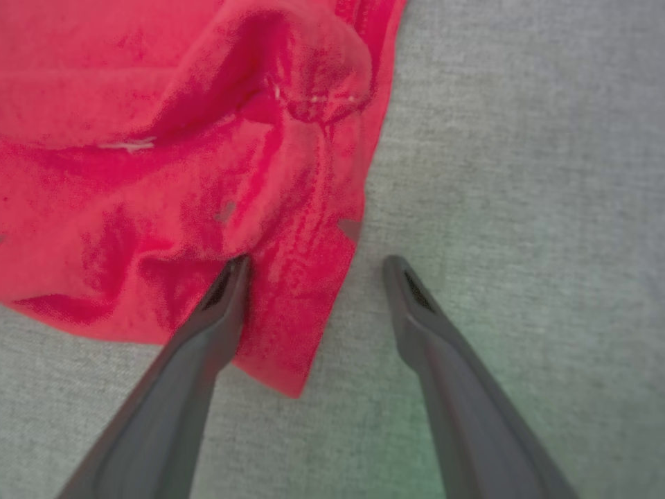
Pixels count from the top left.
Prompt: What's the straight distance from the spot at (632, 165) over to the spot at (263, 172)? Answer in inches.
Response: 4.3 inches

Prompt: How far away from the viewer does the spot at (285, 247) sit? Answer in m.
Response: 0.097 metres

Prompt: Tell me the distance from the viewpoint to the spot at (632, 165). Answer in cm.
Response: 10.2 centimetres

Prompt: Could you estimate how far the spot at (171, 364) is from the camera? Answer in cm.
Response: 6.8 centimetres

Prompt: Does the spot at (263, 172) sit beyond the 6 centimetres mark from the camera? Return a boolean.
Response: true

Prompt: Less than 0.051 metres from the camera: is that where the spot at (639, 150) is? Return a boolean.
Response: false

